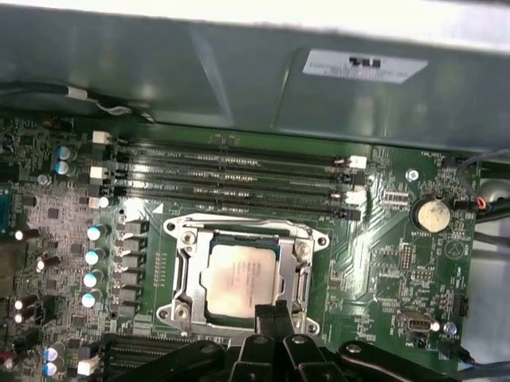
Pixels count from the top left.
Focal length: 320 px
- width across the chip located at (237,280): 1.7 inches
- the chip located at (237,280) camera distance: 7.5 inches
